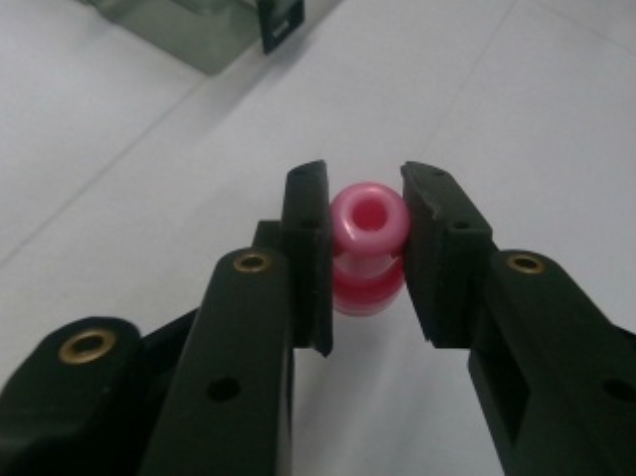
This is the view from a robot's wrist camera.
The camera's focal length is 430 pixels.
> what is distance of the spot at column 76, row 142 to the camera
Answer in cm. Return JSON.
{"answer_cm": 15.8}
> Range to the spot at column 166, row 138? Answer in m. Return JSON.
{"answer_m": 0.164}
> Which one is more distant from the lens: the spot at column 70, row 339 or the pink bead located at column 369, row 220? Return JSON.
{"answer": "pink bead located at column 369, row 220"}
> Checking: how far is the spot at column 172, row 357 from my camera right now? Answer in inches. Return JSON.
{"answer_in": 3.0}
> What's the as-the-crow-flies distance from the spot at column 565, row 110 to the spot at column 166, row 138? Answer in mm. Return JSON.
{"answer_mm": 179}
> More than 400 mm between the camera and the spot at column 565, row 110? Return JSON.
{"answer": false}
